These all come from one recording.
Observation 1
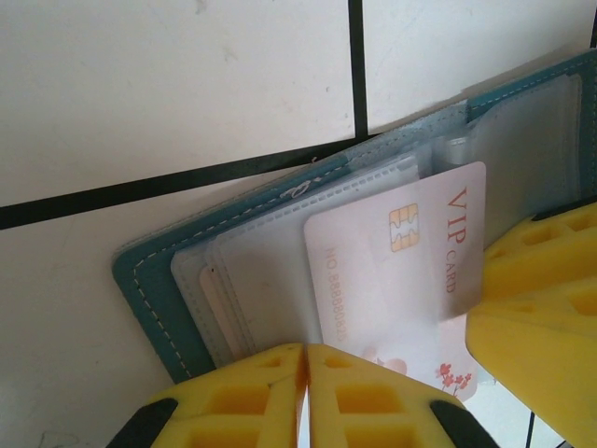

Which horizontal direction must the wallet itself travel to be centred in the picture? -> left
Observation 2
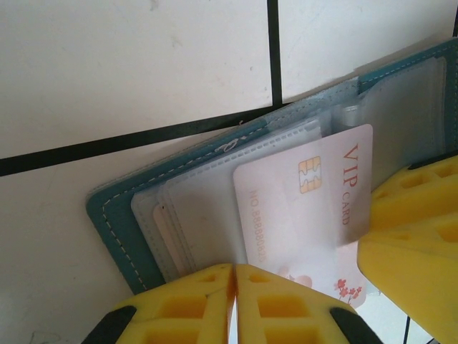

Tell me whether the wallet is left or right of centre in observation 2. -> right
